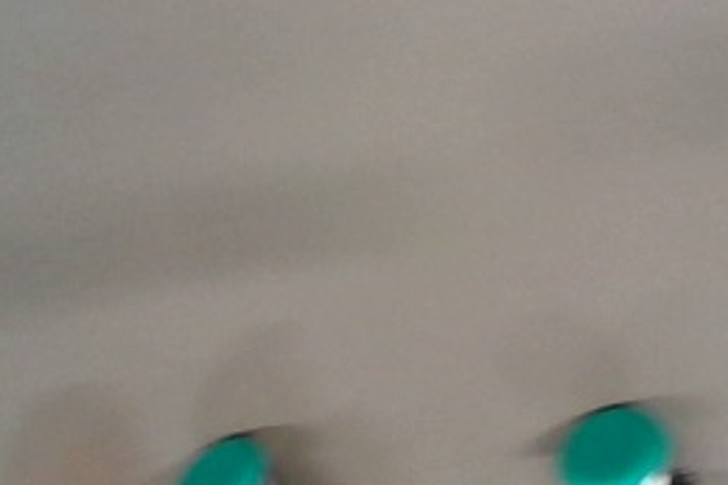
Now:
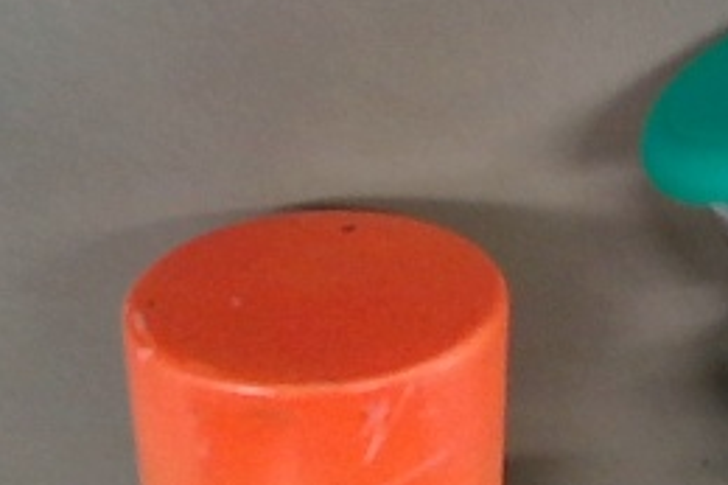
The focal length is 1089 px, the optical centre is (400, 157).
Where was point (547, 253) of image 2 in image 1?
out of view
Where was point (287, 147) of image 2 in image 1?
out of view
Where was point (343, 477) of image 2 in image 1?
out of view
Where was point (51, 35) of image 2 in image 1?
out of view
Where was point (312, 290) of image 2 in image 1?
out of view
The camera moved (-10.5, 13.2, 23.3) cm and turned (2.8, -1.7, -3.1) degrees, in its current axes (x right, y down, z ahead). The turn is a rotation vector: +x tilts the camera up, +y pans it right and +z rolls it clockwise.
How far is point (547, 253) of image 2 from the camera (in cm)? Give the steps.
In image 1: out of view, so can't triangulate
Depth ≈ 15.7 cm
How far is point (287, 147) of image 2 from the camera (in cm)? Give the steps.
In image 1: out of view, so can't triangulate
Depth ≈ 15.3 cm
